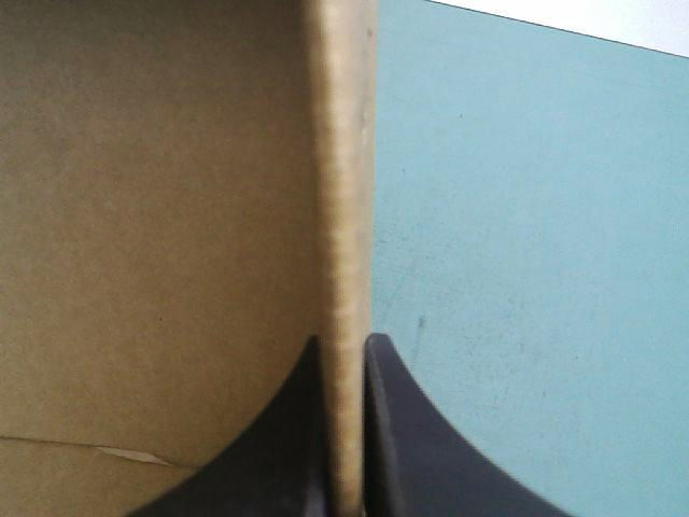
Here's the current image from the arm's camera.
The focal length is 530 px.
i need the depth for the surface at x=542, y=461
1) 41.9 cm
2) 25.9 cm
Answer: 1
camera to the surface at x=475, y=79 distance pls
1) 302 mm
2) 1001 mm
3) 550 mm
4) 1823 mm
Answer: 3
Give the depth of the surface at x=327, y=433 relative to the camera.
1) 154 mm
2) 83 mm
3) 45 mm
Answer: 2
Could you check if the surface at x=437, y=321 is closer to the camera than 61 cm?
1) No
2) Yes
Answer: 2
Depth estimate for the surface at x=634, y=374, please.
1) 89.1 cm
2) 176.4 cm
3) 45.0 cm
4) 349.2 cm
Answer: 3
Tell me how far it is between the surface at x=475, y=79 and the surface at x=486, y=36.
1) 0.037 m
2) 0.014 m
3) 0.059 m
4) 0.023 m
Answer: 3
